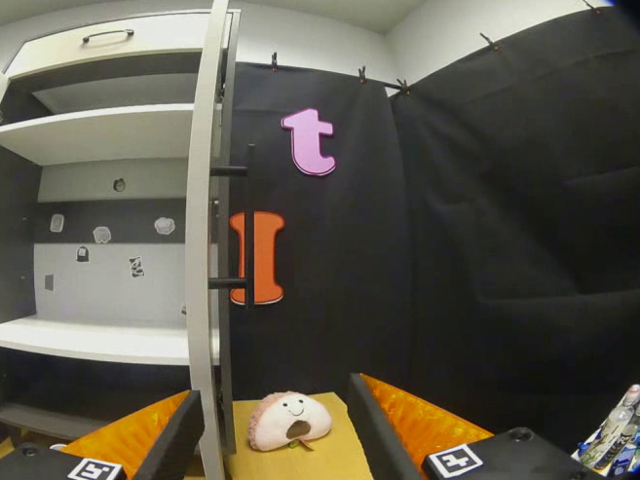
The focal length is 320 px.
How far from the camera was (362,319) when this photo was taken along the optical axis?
3.412 feet

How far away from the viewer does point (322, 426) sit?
0.63 meters

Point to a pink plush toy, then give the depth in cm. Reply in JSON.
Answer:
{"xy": [288, 421], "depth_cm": 59.1}

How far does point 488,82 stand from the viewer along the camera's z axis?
36.98 inches

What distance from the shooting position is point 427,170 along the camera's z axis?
1171 mm

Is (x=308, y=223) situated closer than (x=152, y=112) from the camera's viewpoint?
No

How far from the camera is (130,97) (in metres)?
0.58

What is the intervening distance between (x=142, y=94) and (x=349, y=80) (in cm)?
96.3

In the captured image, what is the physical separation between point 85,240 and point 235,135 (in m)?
0.62

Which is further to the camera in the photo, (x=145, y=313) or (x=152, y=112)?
(x=145, y=313)

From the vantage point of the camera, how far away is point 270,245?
38.06 inches

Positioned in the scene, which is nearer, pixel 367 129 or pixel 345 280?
pixel 345 280

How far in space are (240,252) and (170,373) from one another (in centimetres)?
45.4

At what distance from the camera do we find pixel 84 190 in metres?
0.62

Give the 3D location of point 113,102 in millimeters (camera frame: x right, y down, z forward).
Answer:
(-495, -409, 582)

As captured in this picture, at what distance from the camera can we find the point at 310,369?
95.5 cm

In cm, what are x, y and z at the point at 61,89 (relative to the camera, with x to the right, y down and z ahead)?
(-56.8, -42.2, 44.8)

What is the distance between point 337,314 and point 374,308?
0.14 m
